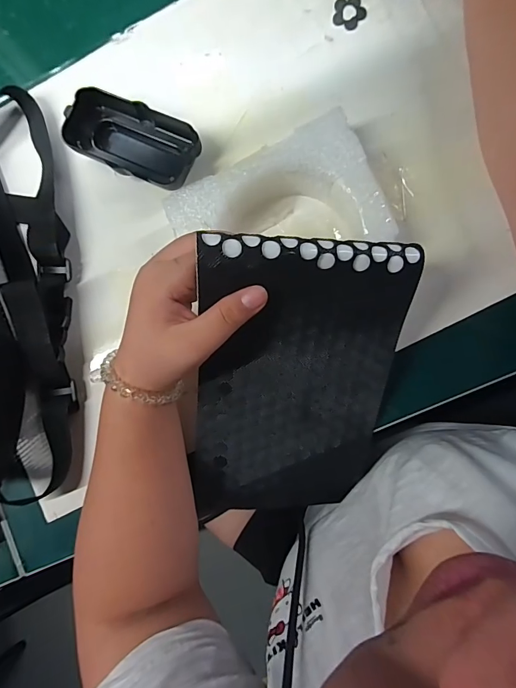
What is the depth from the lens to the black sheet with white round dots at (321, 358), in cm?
27.4
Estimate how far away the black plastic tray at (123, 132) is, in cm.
31.2
